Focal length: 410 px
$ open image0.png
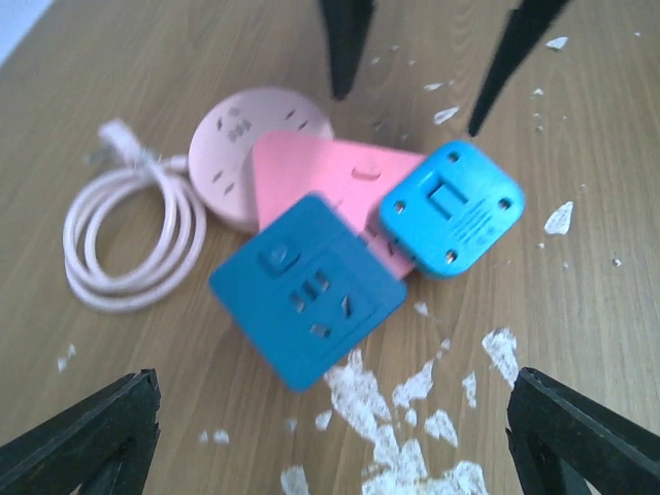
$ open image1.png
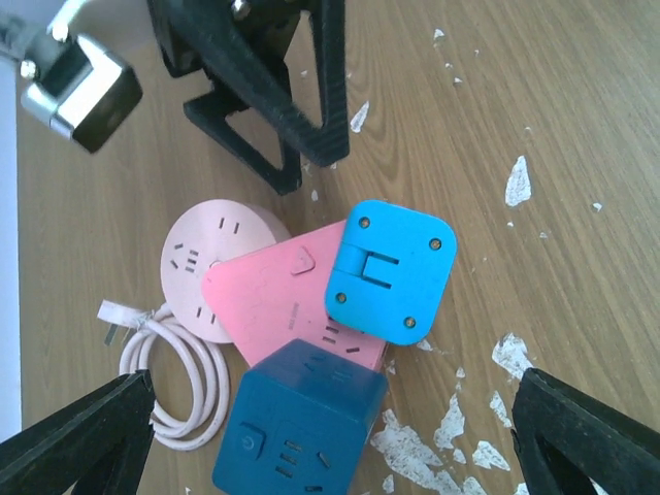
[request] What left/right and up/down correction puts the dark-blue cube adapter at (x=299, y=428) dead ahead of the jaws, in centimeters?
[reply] Left 1.3 cm / down 6.8 cm
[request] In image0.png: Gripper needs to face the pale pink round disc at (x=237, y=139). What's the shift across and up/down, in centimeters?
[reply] Left 6.3 cm / up 2.2 cm
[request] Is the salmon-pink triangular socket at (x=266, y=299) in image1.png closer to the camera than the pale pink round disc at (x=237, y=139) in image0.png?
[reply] Yes
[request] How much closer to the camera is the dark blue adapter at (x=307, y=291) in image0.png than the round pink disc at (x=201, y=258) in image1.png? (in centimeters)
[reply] 13.0 cm
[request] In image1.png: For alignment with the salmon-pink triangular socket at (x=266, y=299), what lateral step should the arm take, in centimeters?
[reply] Left 3.7 cm
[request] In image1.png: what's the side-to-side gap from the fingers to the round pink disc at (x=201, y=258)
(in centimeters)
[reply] Left 9.1 cm
